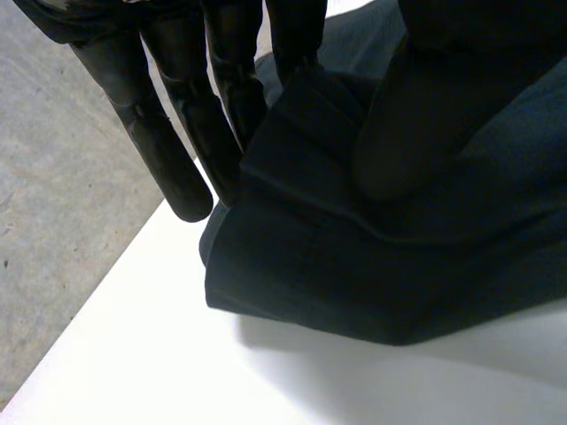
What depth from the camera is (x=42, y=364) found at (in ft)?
1.306

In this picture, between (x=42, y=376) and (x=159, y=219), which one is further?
(x=159, y=219)

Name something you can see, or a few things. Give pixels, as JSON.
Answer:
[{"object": "shorts", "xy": [354, 266]}]

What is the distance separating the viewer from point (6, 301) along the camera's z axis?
15.98 inches

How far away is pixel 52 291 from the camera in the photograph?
1.420ft

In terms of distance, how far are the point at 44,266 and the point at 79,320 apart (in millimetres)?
86

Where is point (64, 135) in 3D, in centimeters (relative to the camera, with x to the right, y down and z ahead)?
(-28.5, -10.3, 44.7)

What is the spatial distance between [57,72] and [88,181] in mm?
143

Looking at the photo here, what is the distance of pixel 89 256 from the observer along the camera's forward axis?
45.9cm

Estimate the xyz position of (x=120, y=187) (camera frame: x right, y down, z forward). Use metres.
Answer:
(-0.230, -0.039, 0.485)

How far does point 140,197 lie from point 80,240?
9.6cm

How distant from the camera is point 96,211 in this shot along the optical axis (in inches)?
18.35

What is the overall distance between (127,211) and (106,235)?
4.3 cm

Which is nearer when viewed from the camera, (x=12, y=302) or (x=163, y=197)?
(x=12, y=302)

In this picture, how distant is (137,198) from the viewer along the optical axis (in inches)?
19.63

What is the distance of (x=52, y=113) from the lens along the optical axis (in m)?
0.439

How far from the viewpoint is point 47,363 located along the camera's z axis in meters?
0.387
